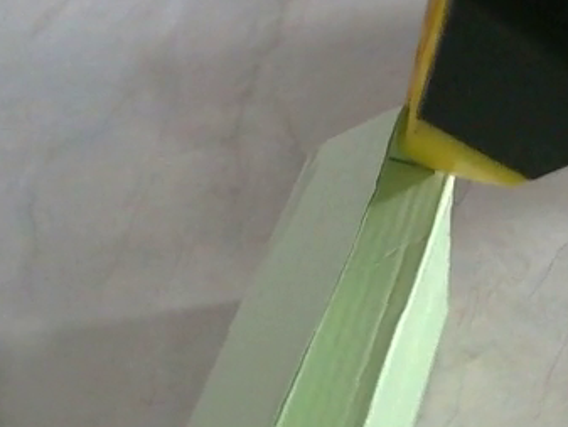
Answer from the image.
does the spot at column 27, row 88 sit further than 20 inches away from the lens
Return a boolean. false
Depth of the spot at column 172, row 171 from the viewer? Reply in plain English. From the lens, the spot at column 172, row 171 is about 13.9 inches away.
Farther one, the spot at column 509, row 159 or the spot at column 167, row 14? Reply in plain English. Out of the spot at column 509, row 159 and the spot at column 167, row 14, the one further from the camera is the spot at column 167, row 14.
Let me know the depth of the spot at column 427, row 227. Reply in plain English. Relative to the camera, the spot at column 427, row 227 sits at a depth of 7.5 inches.
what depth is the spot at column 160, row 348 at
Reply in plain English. From the lens, the spot at column 160, row 348 is about 11.9 inches away.
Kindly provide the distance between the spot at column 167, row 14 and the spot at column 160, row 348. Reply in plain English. The distance separating the spot at column 167, row 14 and the spot at column 160, row 348 is roughly 8.4 inches.
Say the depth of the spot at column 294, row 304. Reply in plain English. Looking through the camera, the spot at column 294, row 304 is about 7.2 inches away.
